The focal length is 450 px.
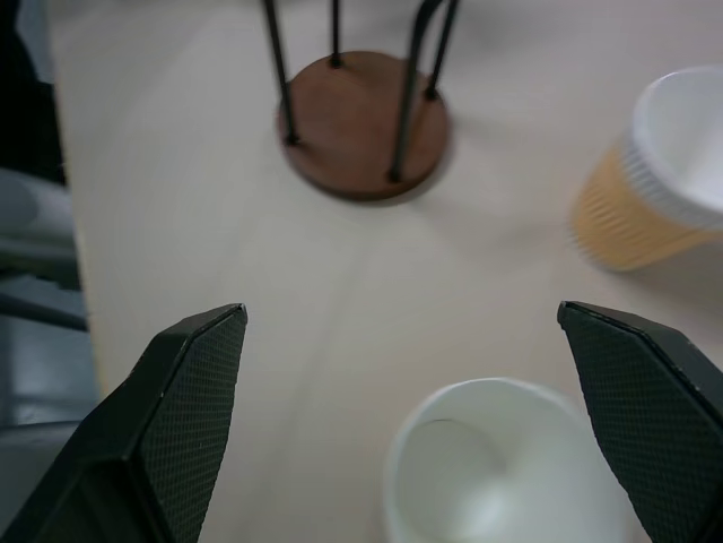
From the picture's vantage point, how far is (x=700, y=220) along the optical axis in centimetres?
17.2

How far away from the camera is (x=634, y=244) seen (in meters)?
0.21

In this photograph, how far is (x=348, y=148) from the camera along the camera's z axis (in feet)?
0.87

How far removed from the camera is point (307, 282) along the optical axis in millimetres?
247

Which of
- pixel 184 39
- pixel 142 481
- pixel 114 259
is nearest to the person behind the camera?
pixel 142 481

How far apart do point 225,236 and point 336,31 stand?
14.0 centimetres

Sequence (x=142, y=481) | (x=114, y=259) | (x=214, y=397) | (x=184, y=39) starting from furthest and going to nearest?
(x=184, y=39) → (x=114, y=259) → (x=214, y=397) → (x=142, y=481)

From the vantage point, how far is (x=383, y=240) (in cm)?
25.7

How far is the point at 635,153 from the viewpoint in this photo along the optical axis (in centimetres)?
17.9

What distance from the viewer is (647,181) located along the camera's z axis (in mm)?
176

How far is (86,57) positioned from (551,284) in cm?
32.6

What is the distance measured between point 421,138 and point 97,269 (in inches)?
7.90

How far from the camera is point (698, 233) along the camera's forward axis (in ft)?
0.60

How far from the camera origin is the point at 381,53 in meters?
0.29

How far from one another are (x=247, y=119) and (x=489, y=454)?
237 millimetres

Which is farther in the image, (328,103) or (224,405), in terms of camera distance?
(328,103)

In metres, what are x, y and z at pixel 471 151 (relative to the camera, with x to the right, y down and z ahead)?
(0.072, -0.075, 0.278)

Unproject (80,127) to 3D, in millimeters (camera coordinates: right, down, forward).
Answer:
(-170, -89, 272)

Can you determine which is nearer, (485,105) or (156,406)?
(156,406)

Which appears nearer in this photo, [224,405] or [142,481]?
[142,481]

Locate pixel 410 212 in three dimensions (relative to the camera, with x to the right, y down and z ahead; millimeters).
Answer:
(32, -35, 263)

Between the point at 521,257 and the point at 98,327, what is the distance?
0.23m

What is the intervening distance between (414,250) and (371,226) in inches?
1.12
